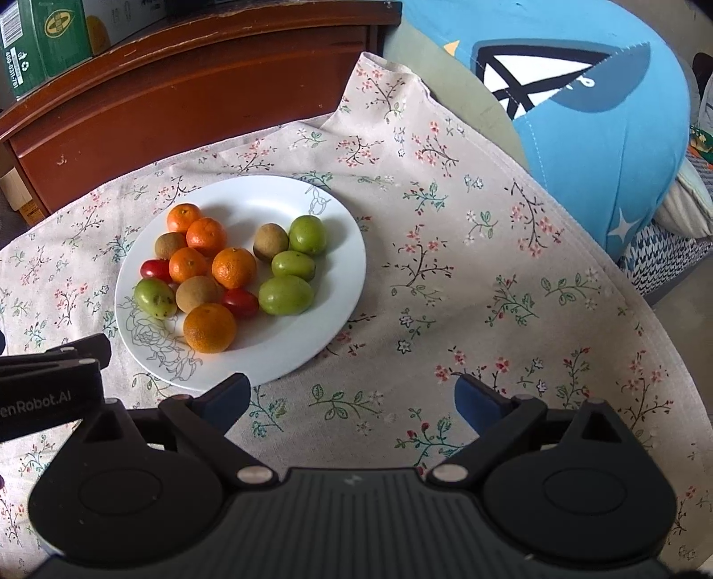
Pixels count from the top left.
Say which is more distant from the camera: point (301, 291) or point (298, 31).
point (298, 31)

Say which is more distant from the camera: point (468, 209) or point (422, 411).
point (468, 209)

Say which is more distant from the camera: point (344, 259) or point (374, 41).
point (374, 41)

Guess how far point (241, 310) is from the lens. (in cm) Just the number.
22

